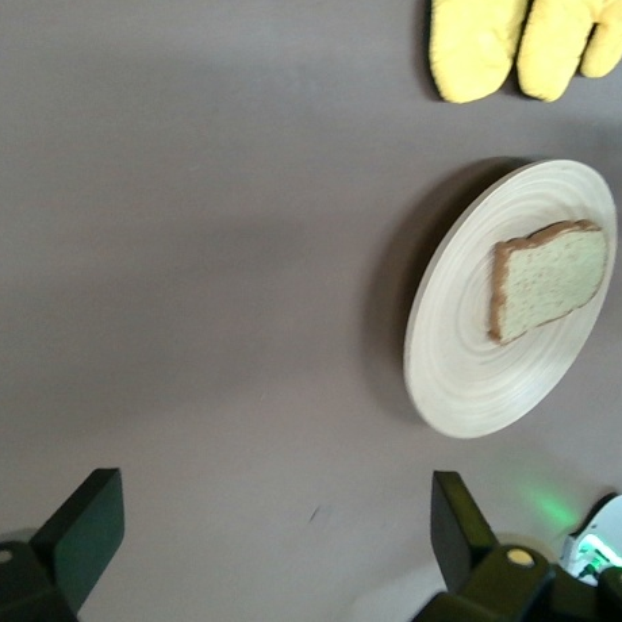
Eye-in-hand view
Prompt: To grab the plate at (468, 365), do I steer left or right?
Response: right

